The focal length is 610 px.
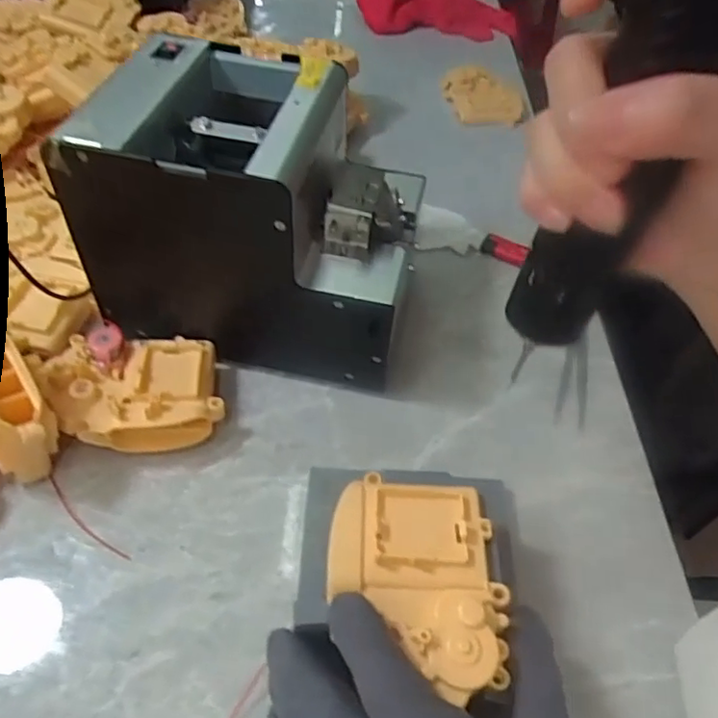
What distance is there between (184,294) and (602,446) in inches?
10.70

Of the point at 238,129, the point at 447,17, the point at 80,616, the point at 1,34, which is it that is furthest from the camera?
the point at 447,17

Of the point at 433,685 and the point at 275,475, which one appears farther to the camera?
the point at 275,475

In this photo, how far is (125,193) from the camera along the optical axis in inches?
13.49

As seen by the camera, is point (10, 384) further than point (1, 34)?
No

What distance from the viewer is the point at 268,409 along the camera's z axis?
380 millimetres

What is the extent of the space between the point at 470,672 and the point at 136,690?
0.153m

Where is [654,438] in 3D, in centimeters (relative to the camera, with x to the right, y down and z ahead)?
(40.1, 10.8, 83.4)

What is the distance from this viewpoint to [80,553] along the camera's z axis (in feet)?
1.032

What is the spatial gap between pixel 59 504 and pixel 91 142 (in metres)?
0.188

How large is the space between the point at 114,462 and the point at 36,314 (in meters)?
0.105

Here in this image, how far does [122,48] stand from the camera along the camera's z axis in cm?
49.0

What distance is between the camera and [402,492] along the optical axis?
0.284 m

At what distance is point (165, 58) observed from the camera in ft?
1.148

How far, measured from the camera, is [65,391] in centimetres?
34.6

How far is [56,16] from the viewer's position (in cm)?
53.8

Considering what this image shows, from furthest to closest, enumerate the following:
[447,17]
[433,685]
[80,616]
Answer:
1. [447,17]
2. [80,616]
3. [433,685]

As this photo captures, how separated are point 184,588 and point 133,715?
0.057 meters

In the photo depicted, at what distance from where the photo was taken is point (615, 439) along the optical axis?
376 millimetres

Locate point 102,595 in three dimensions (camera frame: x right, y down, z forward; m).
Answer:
(-0.127, 0.117, 0.303)

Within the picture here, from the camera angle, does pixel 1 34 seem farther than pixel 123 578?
Yes

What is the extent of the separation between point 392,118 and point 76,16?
11.60 inches

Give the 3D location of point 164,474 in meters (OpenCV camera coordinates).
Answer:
(-0.110, 0.065, 0.346)
